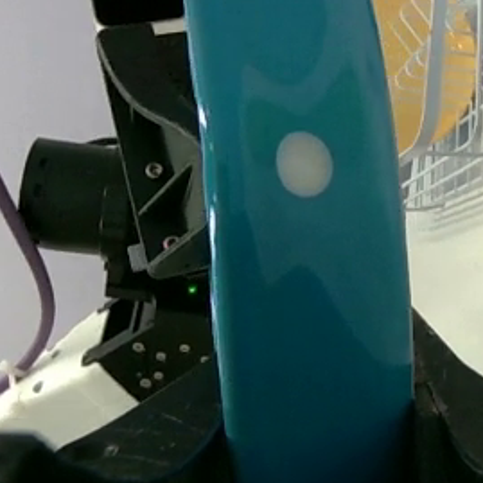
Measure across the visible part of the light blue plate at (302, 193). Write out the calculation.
Real size ≈ 2.4 cm
Edge pixels: (207, 202), (398, 184)
Size in the image = √((398 − 207)² + (202 − 184)²) = 192 px
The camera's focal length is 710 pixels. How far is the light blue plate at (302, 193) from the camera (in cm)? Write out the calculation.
Distance = focal length × real size ÷ size in the image = 710 × 2.4 ÷ 192 = 8.9 cm
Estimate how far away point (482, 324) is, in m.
0.586
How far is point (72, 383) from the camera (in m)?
0.375
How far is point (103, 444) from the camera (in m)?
0.073
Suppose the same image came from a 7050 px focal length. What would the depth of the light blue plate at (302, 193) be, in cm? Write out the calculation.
Distance = focal length × real size ÷ size in the image = 7050 × 2.4 ÷ 192 = 88.1 cm
